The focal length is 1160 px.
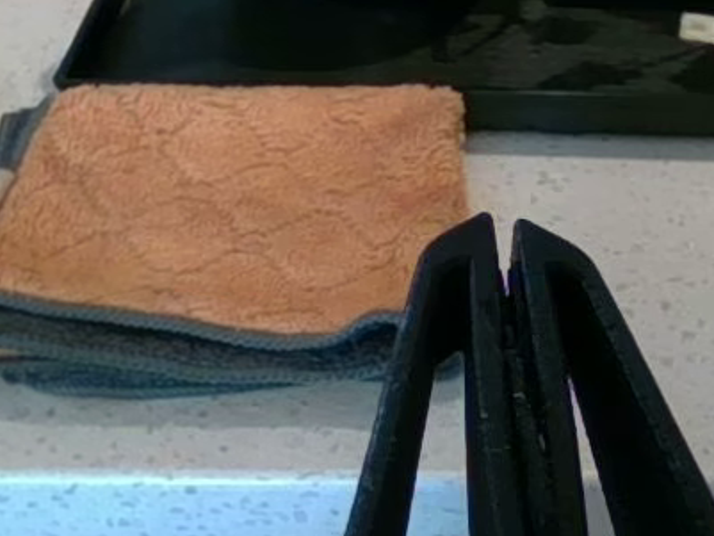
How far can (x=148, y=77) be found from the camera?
17.33 inches

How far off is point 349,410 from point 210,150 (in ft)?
0.347

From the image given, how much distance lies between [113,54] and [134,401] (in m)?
0.189

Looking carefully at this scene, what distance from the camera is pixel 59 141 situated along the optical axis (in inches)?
14.53

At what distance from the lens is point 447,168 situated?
36.1 cm

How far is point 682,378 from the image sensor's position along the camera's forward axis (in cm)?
31.6

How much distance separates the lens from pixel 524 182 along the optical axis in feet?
1.279

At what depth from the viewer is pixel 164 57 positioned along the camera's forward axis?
1.481ft

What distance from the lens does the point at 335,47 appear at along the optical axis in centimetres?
45.7

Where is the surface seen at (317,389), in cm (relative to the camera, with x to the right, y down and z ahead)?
(-1.0, 3.3, 31.1)

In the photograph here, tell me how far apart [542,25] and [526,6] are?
17mm

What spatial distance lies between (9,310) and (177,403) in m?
0.051

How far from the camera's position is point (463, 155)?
365mm

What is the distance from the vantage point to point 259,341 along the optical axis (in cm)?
30.1

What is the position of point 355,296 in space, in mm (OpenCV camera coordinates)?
(0, 8, 315)

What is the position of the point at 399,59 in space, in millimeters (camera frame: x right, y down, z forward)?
(17, -79, 450)
